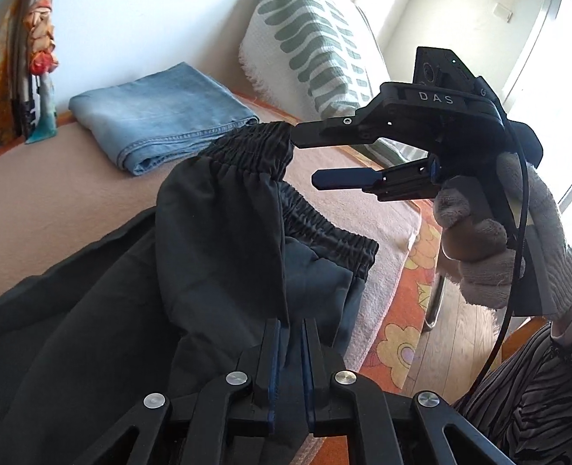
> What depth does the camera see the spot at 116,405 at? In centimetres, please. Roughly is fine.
10cm
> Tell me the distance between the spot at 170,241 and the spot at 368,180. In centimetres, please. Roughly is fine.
16cm
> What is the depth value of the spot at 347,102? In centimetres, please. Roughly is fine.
56cm
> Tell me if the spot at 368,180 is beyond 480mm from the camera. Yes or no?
No
